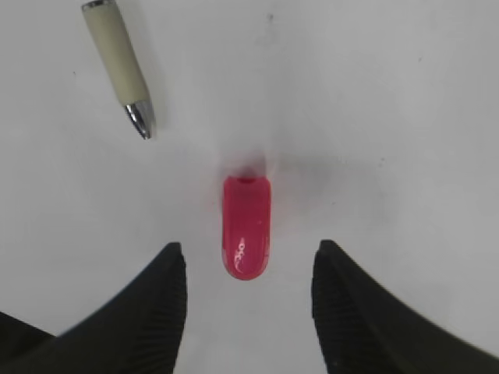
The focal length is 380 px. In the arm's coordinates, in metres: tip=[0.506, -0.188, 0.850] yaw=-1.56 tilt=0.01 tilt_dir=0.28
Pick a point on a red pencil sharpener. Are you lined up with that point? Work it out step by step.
Red pencil sharpener: at (247, 225)
Going straight down, the gripper lands at: (245, 201)
Offset right in the image ≈ 0.000 m
Offset up in the image ≈ -0.007 m
Image right, in the arm's axes = (cos(yaw), sin(yaw)) = (cos(-1.56), sin(-1.56)) = (0.011, -1.000)
Image up, in the arm's axes = (-sin(yaw), cos(yaw)) = (1.000, 0.011)
Move = offset right × image right + offset up × image up = 0.000 × (0.011, -1.000) + (-0.007) × (1.000, 0.011) = (-0.007, 0.000) m
Goal = tip + move = (0.506, -0.188) + (-0.007, 0.000) = (0.499, -0.188) m
Length of the move = √((-0.007)² + 0.000²) = 0.007 m
Lined up (within 0.02 m)? 0.007 < 0.02, so yes
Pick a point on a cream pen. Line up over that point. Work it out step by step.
Cream pen: at (118, 62)
Going straight down, the gripper lands at: (245, 201)
Offset right in the image ≈ -0.049 m
Offset up in the image ≈ 0.050 m
Image right, in the arm's axes = (cos(yaw), sin(yaw)) = (cos(-1.56), sin(-1.56)) = (0.011, -1.000)
Image up, in the arm's axes = (-sin(yaw), cos(yaw)) = (1.000, 0.011)
Move = offset right × image right + offset up × image up = -0.049 × (0.011, -1.000) + 0.050 × (1.000, 0.011) = (0.049, 0.050) m
Goal = tip + move = (0.506, -0.188) + (0.049, 0.050) = (0.555, -0.138) m
Length of the move = √(0.049² + 0.050²) = 0.070 m
Lined up before moving (within 0.02 m)? 0.070 ≥ 0.02, so no
